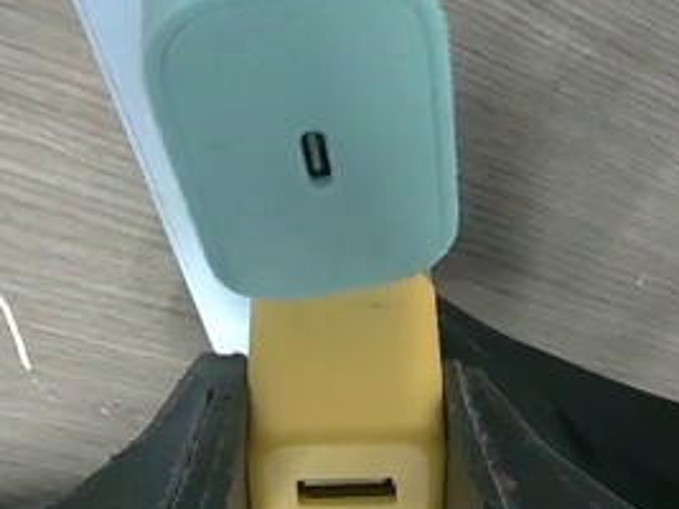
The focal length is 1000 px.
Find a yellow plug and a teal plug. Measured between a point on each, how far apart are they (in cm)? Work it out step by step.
Yellow plug: at (347, 436), depth ~ 12.2 cm
Teal plug: at (296, 21), depth ~ 8.6 cm
Gap in the image plane ~ 4.2 cm
Depth gap = 12.2 - 8.6 = 3.6 cm
Straight-line distance = sqrt(gap in the image plane**2 + depth gap**2) = sqrt(4.2**2 + 3.6**2) = 5.5 cm
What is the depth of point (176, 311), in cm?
25.3
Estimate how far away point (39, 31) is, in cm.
20.6
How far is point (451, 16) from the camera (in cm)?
22.4
